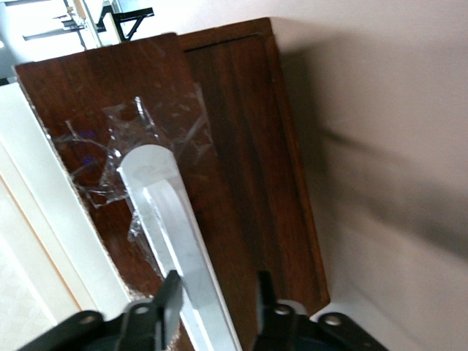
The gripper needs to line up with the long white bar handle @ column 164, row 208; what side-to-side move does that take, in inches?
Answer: left 0.9 inches
